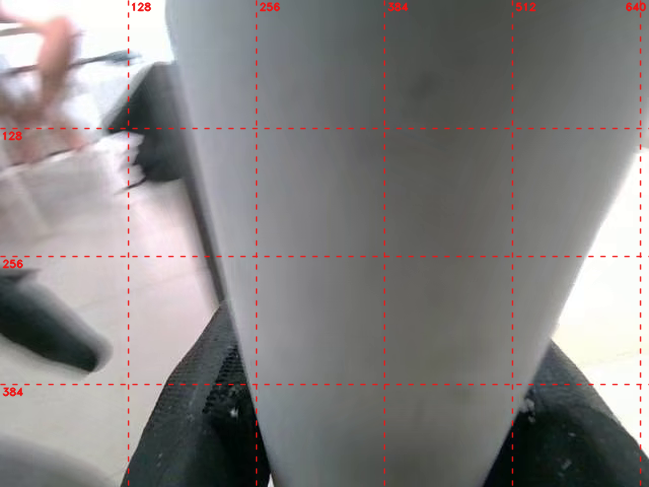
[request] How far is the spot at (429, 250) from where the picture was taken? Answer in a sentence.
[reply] The spot at (429, 250) is at a depth of 1.8 inches.
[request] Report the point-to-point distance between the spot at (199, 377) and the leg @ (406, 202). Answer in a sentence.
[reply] The spot at (199, 377) and the leg @ (406, 202) are 1.6 inches apart.
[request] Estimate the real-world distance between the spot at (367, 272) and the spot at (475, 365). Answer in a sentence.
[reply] The actual distance between the spot at (367, 272) and the spot at (475, 365) is close to 0.9 inches.
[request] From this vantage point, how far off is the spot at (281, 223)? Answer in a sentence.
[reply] The distance between the camera and the spot at (281, 223) comes out to 1.9 inches.
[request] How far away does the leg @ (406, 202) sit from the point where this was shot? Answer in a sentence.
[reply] In this image, the depth of the leg @ (406, 202) is roughly 1.7 inches.
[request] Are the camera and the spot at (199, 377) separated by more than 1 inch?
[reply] yes
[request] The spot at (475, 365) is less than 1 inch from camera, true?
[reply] no
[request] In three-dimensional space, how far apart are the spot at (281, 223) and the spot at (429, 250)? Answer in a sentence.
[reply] Measured point to point, the spot at (281, 223) and the spot at (429, 250) are 0.7 inches apart.
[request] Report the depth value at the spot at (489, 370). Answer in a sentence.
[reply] The spot at (489, 370) is at a depth of 2.2 inches.
